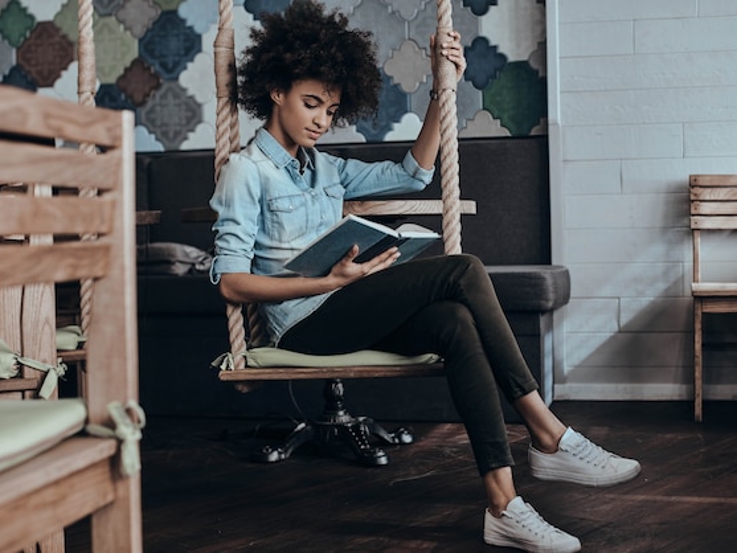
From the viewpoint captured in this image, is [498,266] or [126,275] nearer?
[126,275]

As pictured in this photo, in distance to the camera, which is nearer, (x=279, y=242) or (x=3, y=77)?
(x=279, y=242)

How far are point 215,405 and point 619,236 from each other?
1.65 metres

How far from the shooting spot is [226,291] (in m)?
2.16

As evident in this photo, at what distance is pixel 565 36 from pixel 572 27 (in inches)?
1.7

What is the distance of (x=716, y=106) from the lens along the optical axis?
3676 millimetres

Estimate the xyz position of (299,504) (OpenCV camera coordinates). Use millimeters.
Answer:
(-160, 532, 2288)

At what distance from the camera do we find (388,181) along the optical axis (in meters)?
2.49

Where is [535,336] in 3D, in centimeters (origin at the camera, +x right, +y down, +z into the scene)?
(55, 20, 325)

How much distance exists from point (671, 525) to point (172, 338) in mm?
1963

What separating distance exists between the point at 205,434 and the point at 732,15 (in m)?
2.44

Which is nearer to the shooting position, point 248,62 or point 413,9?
point 248,62

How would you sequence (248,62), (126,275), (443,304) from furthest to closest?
(248,62)
(443,304)
(126,275)

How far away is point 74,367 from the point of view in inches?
142

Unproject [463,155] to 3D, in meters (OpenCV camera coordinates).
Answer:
(0.36, -0.46, 3.76)

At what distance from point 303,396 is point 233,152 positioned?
1304mm

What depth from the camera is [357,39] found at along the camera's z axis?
7.97ft

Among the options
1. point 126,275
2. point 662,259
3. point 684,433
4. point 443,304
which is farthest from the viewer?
point 662,259

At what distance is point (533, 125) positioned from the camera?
3.82 meters

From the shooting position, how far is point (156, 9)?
163 inches

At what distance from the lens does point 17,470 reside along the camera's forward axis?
1.06 metres

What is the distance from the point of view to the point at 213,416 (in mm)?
3495

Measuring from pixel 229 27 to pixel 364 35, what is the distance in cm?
36
